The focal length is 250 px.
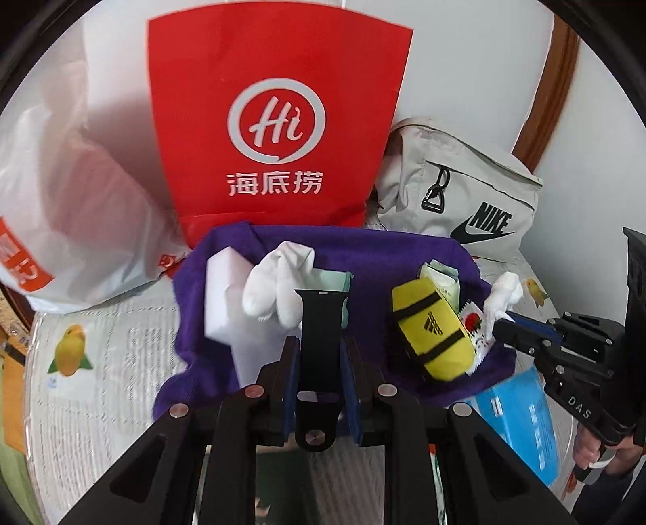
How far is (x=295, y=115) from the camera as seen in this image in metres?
0.179

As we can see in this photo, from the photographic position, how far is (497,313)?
150 millimetres

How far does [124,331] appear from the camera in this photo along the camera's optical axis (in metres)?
0.203

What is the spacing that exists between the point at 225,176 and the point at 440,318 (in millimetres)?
258

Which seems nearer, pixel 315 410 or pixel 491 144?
pixel 315 410

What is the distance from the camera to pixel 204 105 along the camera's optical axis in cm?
15.2

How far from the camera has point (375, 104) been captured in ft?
0.599

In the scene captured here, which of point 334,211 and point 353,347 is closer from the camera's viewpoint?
point 353,347

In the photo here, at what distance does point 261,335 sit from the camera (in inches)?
7.57

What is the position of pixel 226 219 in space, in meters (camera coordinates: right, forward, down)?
(-0.104, 0.259, -0.069)

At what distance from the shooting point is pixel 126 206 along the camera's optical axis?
0.592 feet

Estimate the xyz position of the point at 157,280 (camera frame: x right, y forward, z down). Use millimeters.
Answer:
(-190, 248, 0)

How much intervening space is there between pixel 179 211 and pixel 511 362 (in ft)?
1.362

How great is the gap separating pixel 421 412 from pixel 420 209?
0.961ft

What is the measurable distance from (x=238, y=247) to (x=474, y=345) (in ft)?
0.935

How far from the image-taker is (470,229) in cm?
30.8

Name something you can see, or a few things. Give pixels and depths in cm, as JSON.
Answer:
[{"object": "red paper bag", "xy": [279, 120], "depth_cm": 18.1}]

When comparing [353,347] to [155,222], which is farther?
[155,222]
